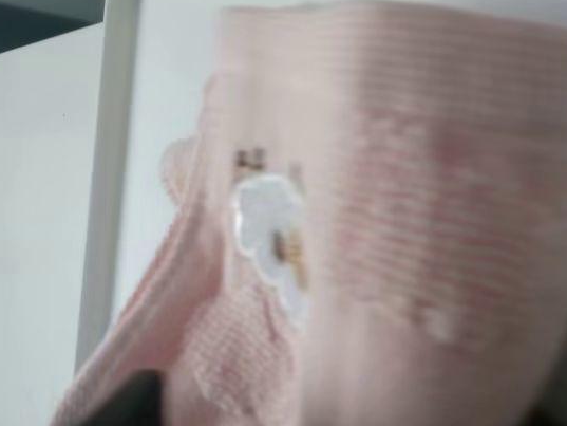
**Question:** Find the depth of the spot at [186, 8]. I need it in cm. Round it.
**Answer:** approx. 26 centimeters

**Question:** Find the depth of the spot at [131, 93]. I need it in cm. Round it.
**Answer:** approx. 30 centimeters

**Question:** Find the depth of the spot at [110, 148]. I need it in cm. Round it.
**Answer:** approx. 30 centimeters

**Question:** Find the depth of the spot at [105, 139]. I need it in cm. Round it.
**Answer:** approx. 30 centimeters

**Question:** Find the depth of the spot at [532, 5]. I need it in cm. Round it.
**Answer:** approx. 13 centimeters

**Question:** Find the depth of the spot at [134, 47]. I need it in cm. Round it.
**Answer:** approx. 30 centimeters

